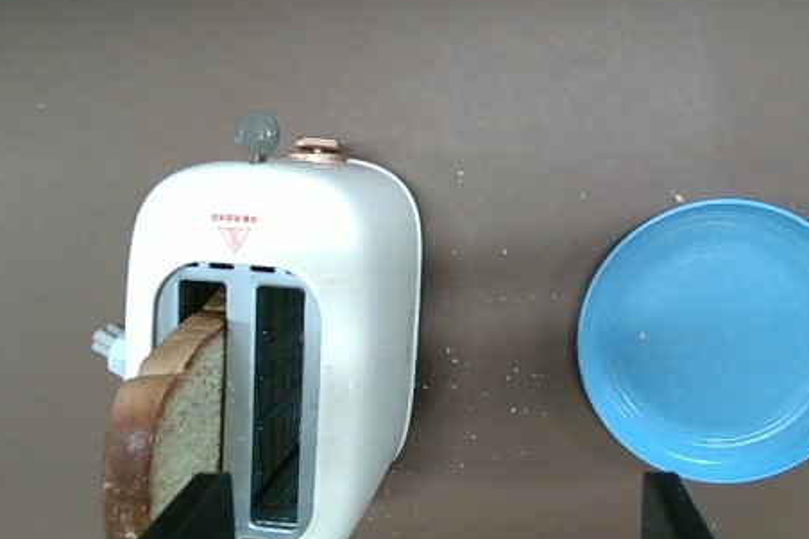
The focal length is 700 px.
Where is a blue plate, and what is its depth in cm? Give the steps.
Pixel: (725, 333)
Edges: (726, 199), (726, 480)
Apparent size = 480 - 199 = 281 px
Actual size ~ 19.6 cm
Depth = focal length * actual size / apparent size = 700 * 19.6 / 281 = 48.8 cm
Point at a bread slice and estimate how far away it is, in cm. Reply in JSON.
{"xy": [165, 430], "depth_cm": 29.5}
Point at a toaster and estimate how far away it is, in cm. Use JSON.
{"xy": [308, 239], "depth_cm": 34.4}
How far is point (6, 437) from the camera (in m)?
0.541
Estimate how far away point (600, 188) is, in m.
0.492
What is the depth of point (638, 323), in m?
0.490
